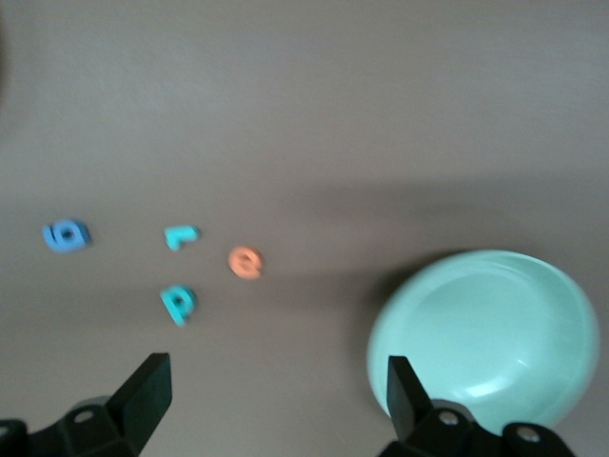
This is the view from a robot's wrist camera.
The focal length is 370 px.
[request] What's the camera depth reading for the green plate @ <485, 333> in cm? Format: JSON
[reply] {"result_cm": 33.9}
[request] Camera distance of the point at <280, 327> in cm? Format: JSON
[reply] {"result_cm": 34.2}
[request] From this vantage point, how far off is the point at <216, 312> in cm? Format: JSON
[reply] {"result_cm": 33.8}
[request] Estimate the camera's range to the point at <237, 115>. (in cm) Format: JSON
[reply] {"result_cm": 29.7}
[request] Estimate the camera's range to the point at <173, 255>. (in cm) Format: JSON
[reply] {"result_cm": 32.5}
[request] If I drew a straight line from the point at <237, 115> to the green plate @ <485, 333>, how long would it be in cm? Format: JSON
[reply] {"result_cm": 29.4}
[request] Along the viewing direction, how far away is the point at <97, 253> in cm? Format: JSON
[reply] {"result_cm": 32.4}
